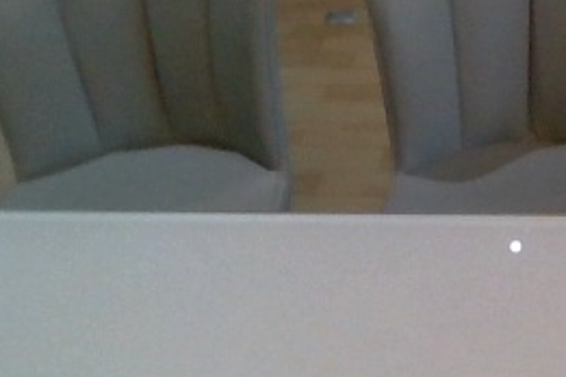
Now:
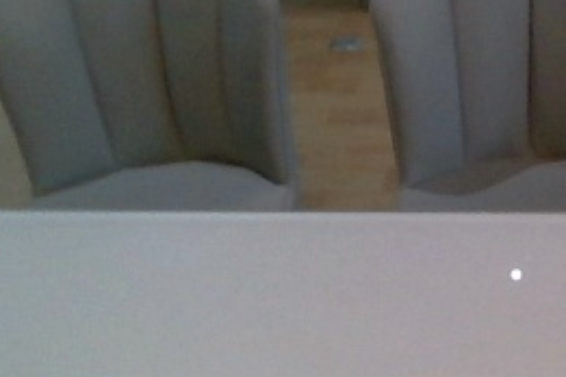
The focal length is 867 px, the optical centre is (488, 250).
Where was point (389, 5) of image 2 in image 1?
out of view
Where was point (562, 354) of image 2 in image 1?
[564, 372]
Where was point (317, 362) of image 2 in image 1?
out of view
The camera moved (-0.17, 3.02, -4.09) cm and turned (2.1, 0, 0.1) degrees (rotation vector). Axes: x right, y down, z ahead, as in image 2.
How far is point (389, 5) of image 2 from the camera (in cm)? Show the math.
Match in image 1: out of view, so can't triangulate
Depth ≈ 117.0 cm
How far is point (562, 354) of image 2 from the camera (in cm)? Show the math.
Match in image 1: (564, 372)
Lens distortion: small
Corrected for the turn = (564, 372) rotated by (-2.1, 0, -0.1) degrees = (565, 404)
Parallax in y = 404 - 354 = 50 px
Pixels from centre = 404 - 250 = 154 px
Depth = (focal length · move down - pixels from centre · move ahead) / parallax = (867 · 3.02 - 154 · (-4.09)) / 50 = (2618.34 - (-629.86)) / 50 = 3248.2 / 50 = 65.0 cm
